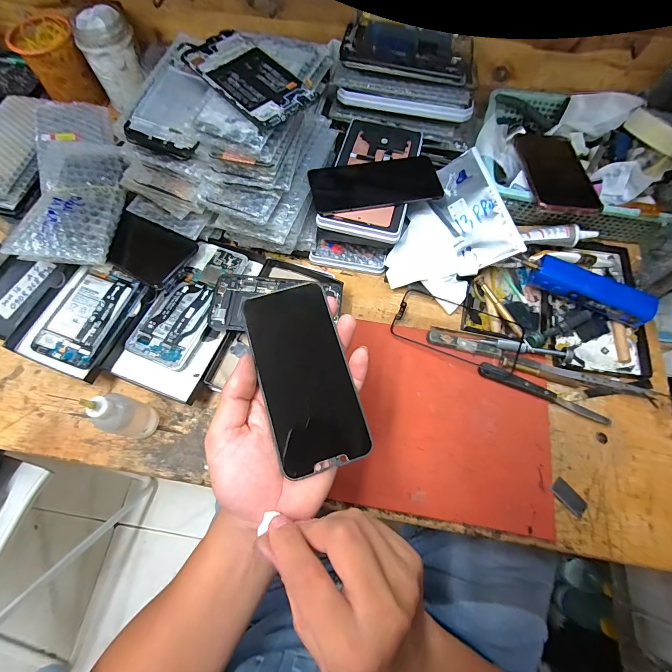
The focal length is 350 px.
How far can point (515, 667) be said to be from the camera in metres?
0.395

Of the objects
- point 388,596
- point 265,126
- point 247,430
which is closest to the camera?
point 388,596

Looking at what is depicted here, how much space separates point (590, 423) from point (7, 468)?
0.903m

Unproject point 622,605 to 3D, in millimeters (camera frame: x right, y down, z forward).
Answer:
(379, 357, 463)

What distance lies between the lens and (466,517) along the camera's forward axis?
1.146 ft

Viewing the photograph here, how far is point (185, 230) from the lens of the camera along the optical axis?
414 mm

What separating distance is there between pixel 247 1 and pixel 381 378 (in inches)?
19.54

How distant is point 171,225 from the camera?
41.4cm

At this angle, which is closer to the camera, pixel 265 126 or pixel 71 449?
pixel 265 126

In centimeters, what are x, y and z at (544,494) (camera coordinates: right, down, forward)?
(21.2, 16.1, 35.6)

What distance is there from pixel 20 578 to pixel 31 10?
1183mm

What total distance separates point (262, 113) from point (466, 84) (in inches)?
10.34

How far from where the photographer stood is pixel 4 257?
45.0cm

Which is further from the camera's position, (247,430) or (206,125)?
(206,125)

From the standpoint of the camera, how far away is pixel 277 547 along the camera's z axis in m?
0.215

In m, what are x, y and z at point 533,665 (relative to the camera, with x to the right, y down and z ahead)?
(0.233, 0.387, 0.411)

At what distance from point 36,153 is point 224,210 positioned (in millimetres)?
276

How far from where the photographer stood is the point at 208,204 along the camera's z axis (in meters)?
0.386

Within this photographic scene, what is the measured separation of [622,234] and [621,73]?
0.650 ft

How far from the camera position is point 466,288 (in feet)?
1.432

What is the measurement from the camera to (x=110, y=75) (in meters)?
0.483

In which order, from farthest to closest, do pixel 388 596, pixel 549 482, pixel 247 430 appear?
pixel 549 482
pixel 247 430
pixel 388 596

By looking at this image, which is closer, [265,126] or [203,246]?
[265,126]
